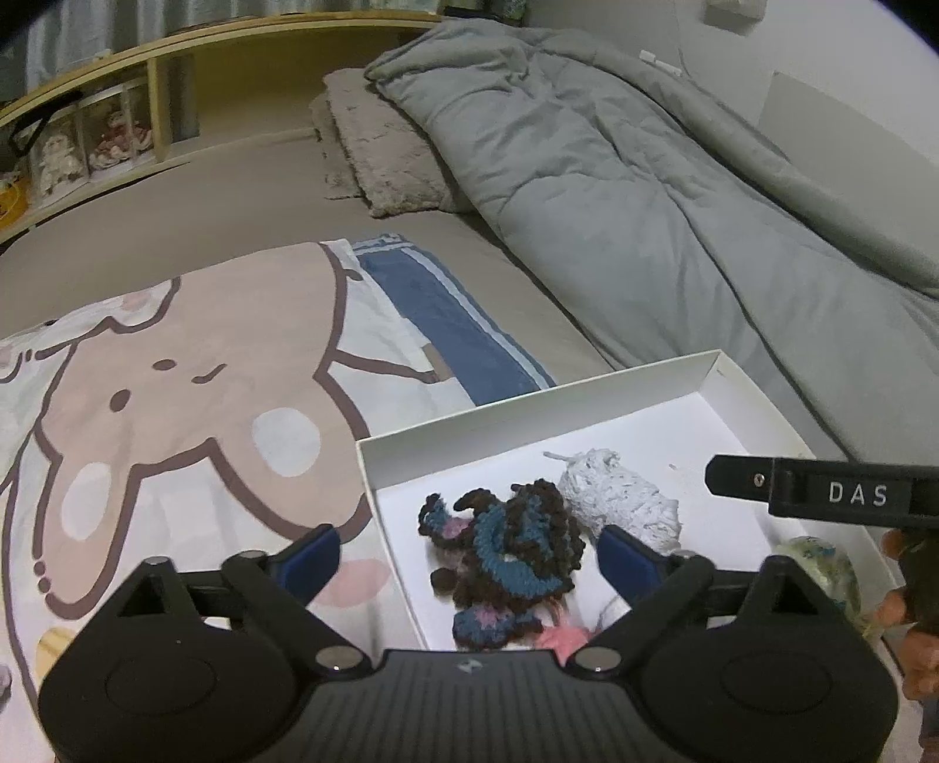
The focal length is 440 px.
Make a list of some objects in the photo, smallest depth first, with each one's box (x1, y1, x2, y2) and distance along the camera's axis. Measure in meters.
- pink yarn ball: [535, 624, 590, 666], 0.174 m
- brown blue crocheted toy: [418, 480, 585, 649], 0.203 m
- white yarn ball: [545, 449, 681, 555], 0.240 m
- cartoon print blanket: [0, 236, 551, 763], 0.278 m
- white open box: [357, 351, 896, 650], 0.335 m
- gray comforter: [366, 21, 939, 464], 0.392 m
- beige fluffy pillow: [324, 69, 473, 217], 0.550 m

